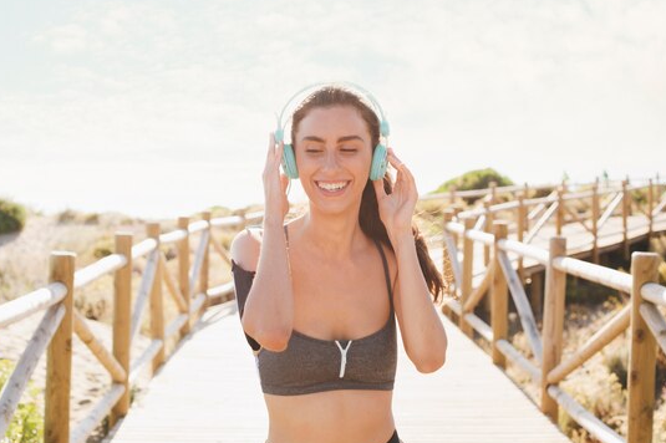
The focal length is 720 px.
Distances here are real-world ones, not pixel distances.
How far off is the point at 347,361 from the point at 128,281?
3575 millimetres

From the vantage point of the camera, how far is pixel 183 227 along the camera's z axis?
26.1 ft

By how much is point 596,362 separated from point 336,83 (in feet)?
23.4

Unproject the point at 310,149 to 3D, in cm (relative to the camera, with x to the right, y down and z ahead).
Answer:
(-6, -20, 203)

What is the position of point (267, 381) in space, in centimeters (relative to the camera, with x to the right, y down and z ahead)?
(-18, 44, 199)

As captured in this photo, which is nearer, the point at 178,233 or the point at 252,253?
the point at 252,253

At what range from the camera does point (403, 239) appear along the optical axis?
6.91 feet

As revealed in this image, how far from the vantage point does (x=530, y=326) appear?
5.57m

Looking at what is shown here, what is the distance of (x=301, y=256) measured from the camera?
2168 millimetres

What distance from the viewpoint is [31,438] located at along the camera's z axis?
4.42m

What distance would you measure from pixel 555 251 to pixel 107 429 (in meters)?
3.43

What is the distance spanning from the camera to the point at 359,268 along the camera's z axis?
7.14ft

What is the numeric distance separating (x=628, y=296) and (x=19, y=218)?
19185mm

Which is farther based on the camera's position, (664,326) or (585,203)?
(585,203)

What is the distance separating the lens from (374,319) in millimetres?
2082

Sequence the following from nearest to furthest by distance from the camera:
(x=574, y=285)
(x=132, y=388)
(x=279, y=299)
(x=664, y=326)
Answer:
1. (x=279, y=299)
2. (x=664, y=326)
3. (x=132, y=388)
4. (x=574, y=285)

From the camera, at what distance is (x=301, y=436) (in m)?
1.94

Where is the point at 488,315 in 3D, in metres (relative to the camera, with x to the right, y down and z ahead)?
(2.69, 1.63, 12.51)

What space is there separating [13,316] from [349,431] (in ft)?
5.48

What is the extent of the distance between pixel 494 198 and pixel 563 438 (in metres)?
13.3

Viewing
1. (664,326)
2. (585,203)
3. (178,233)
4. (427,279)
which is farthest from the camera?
(585,203)

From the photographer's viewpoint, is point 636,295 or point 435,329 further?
point 636,295

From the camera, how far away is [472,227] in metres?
8.38
